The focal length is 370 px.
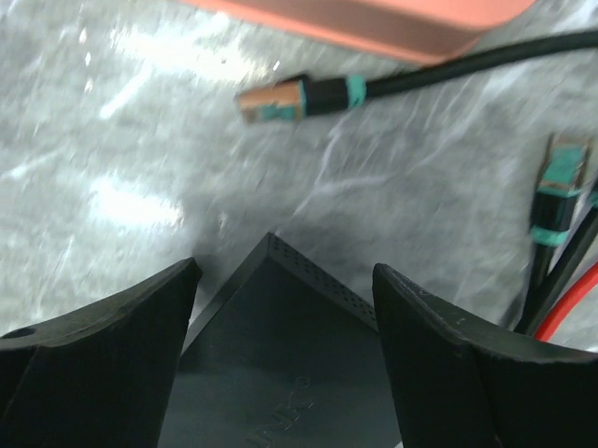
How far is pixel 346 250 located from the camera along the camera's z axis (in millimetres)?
154

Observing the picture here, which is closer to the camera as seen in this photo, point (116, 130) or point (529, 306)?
point (116, 130)

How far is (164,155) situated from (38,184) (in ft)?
0.167

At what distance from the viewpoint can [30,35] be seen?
0.407ft

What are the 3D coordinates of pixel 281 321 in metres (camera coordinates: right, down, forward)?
(-0.006, 0.038, 0.146)

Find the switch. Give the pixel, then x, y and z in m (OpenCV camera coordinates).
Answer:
[281,355], at (-0.007, 0.053, 0.151)

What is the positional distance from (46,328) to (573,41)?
181 mm

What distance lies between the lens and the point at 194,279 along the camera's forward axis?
0.153 meters

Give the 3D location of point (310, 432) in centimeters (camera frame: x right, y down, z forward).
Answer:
(0.6, 9.4, 16.5)

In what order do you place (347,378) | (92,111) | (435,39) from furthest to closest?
(347,378), (92,111), (435,39)

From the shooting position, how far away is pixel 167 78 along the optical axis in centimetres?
13.0

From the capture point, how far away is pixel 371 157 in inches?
5.58

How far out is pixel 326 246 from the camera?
15.3cm

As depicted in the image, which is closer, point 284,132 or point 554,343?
point 284,132

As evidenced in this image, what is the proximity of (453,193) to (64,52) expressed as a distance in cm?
15.4

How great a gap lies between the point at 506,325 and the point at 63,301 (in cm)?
20.0

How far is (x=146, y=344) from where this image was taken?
104 millimetres

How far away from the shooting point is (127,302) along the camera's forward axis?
9.9 cm
